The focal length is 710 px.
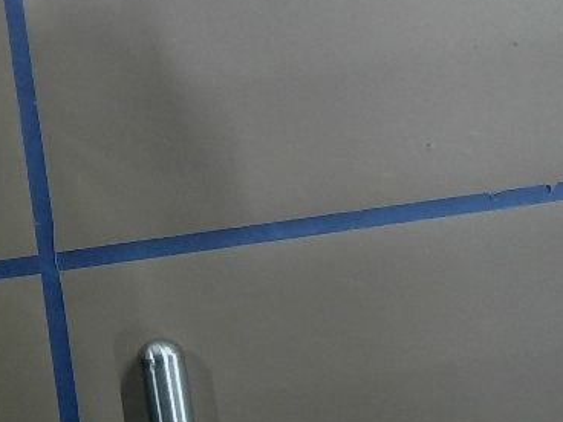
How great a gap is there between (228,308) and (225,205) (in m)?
0.05

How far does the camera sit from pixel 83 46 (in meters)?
0.38

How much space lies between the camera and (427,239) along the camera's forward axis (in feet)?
1.22

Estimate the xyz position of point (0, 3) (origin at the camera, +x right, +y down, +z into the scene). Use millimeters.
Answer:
(-146, -108, 376)

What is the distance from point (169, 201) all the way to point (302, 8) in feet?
0.40

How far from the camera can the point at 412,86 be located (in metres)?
0.38

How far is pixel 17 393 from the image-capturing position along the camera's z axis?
0.36 metres

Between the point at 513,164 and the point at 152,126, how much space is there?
19.0 cm

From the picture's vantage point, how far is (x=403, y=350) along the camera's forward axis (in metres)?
0.37

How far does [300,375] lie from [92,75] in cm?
19.0

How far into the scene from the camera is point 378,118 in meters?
0.38

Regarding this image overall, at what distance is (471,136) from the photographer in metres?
0.38

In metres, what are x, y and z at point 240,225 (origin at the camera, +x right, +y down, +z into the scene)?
(-0.021, 0.008, 0.370)

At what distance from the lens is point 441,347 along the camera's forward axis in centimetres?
36.8

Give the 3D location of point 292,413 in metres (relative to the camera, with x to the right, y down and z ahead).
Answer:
(0.006, 0.105, 0.363)

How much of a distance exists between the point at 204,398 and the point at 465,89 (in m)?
0.21

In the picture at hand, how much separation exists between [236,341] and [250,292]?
0.03m

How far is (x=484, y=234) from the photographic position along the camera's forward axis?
37.4cm
